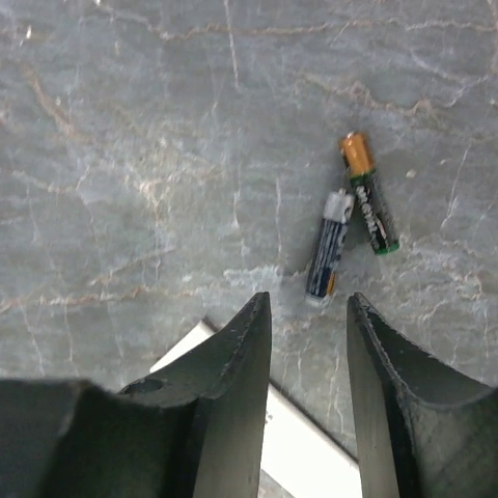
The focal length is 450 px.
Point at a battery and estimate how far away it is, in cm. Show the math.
Location: (351, 144)
Edges: (349, 134), (387, 252)
Span in pixels = √((387 - 349)² + (252 - 134)²) = 124 px
Physical span ≈ 4.3 cm
Depth = focal length × physical span / span in pixels = 450 × 4.3 / 124 = 15.6 cm
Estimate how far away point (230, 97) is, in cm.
15.3
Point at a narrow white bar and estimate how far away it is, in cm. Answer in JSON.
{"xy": [305, 462], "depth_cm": 18.4}
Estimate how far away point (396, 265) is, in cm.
16.8
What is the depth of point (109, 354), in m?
0.17
